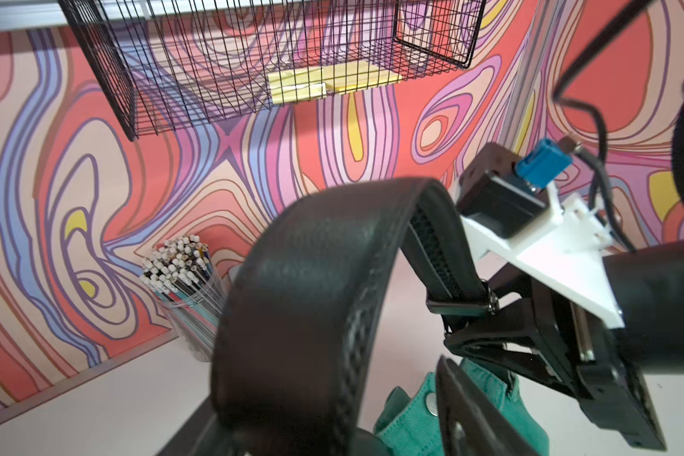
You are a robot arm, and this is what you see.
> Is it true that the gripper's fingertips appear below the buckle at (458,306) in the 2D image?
yes
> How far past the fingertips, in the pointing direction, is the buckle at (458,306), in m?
0.07
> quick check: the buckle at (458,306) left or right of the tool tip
right
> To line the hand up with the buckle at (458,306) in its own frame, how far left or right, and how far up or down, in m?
0.07 right; 0.04 down
